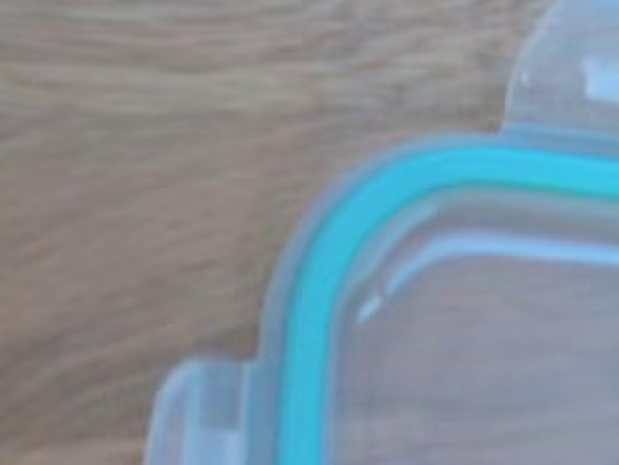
Q1. Where in the image do you see the lid, and how far from the camera (in centimetres)?
A1. <546, 411>, 22 cm

